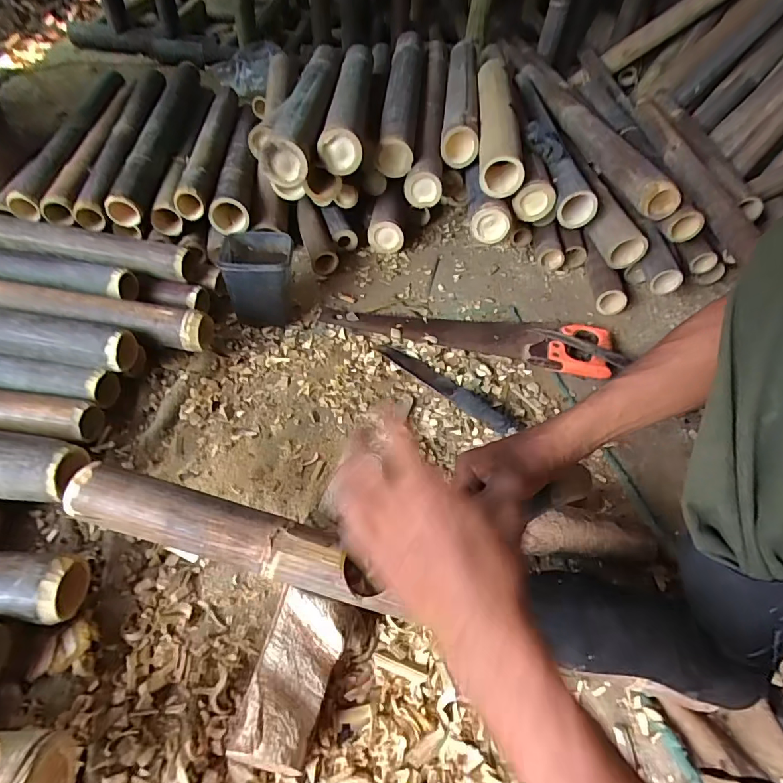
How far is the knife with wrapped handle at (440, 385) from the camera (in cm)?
73.6
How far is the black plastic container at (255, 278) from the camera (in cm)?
79.0
